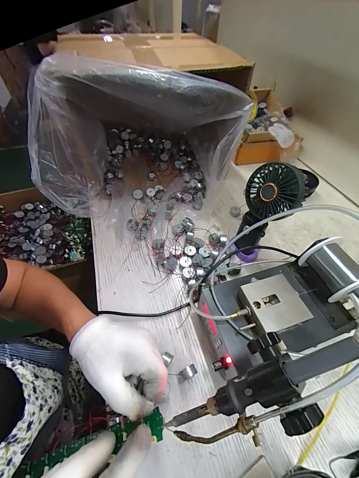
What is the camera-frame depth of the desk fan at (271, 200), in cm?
35.4
